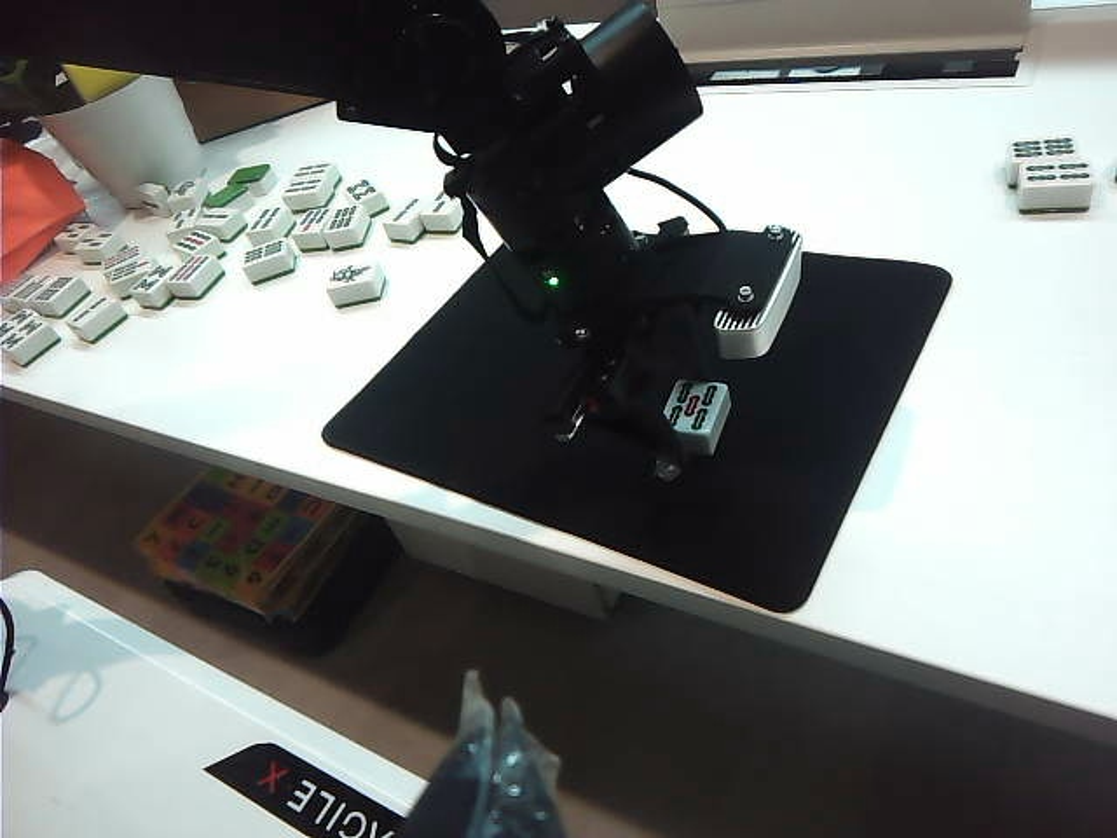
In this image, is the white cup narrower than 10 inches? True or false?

True.

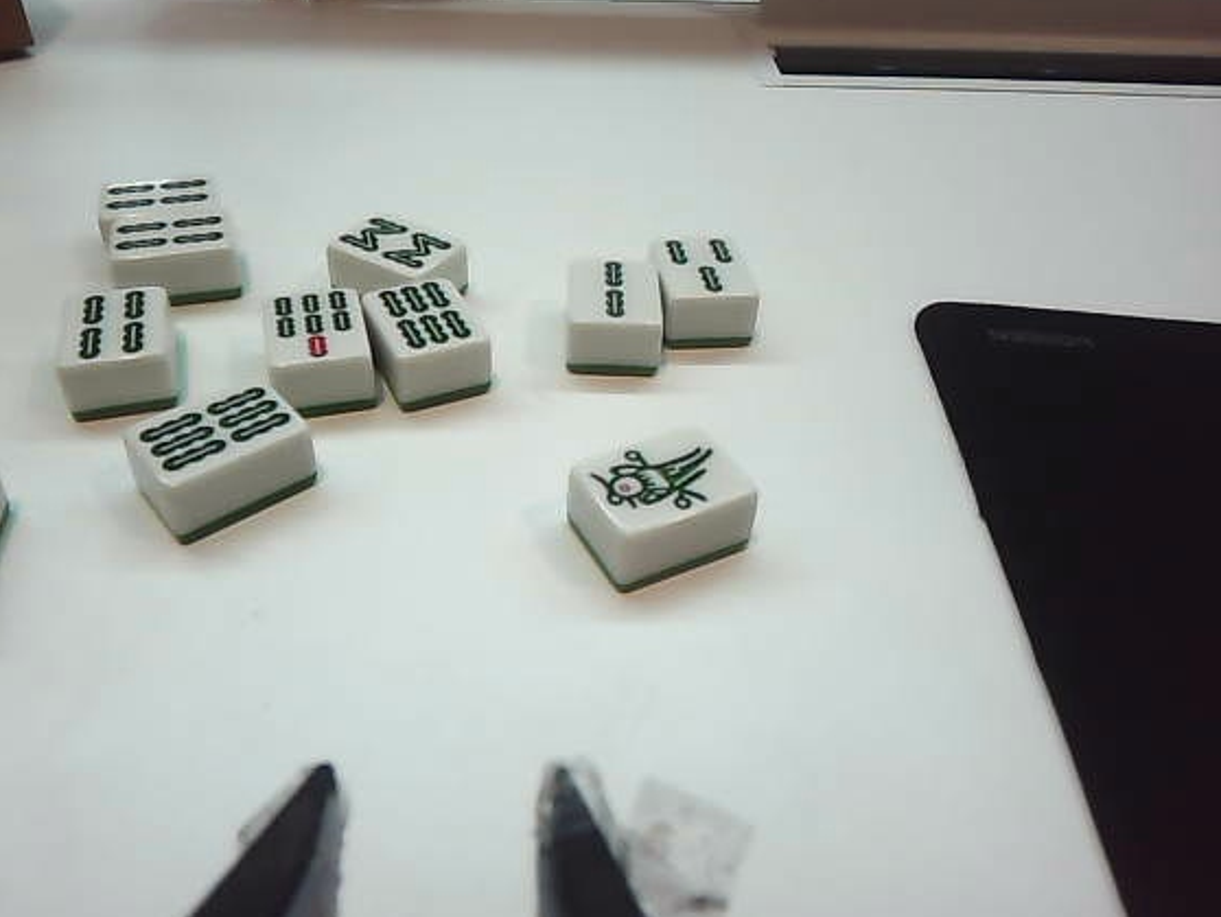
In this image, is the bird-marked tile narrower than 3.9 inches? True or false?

True.

